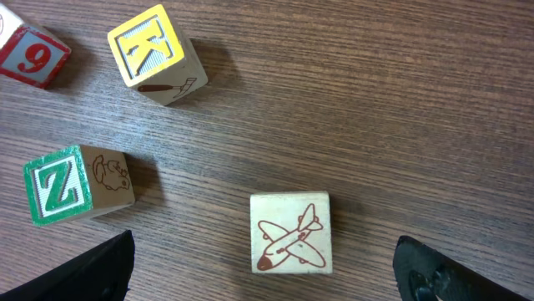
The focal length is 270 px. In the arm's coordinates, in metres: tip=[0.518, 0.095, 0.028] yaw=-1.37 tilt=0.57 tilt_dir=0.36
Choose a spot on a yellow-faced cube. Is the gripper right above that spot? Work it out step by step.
Yellow-faced cube: pixel (158, 62)
Where the gripper would land: (265, 245)
Error right in the image ~ -0.047 m
Error up in the image ~ 0.074 m
Image right, in the arm's axes = (cos(yaw), sin(yaw)) = (cos(-1.37), sin(-1.37)) = (0.199, -0.980)
Image up, in the arm's axes = (-sin(yaw), cos(yaw)) = (0.980, 0.199)
Move = error right * image right + error up * image up = -0.047 * (0.199, -0.980) + 0.074 * (0.980, 0.199) = (0.063, 0.061) m
Target = tip + move = (0.518, 0.095) + (0.063, 0.061) = (0.581, 0.156) m
Distance to move = sqrt(0.063**2 + 0.061**2) = 0.088 m
Lined up (within 0.02 m)? 0.088 >= 0.02, so no
